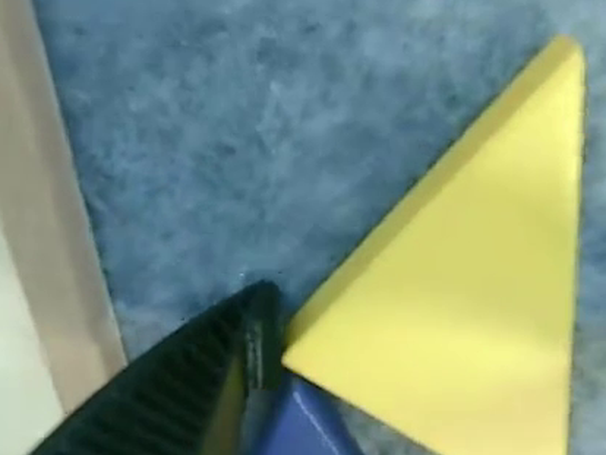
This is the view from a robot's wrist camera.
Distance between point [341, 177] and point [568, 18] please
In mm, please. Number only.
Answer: 41
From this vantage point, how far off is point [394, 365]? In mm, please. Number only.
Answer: 112
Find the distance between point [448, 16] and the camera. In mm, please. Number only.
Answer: 92
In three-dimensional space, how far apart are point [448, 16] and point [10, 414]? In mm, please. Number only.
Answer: 109
